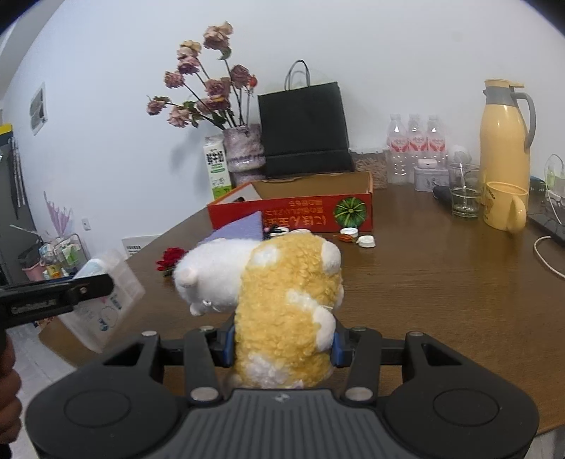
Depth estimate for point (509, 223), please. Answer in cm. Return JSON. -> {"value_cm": 34.7}
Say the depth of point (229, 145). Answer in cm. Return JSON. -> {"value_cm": 77.8}
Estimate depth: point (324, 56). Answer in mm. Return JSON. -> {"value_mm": 655}
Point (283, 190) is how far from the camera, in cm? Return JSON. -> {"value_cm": 68.4}
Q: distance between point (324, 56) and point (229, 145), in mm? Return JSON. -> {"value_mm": 432}
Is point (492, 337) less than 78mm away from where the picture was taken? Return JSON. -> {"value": false}
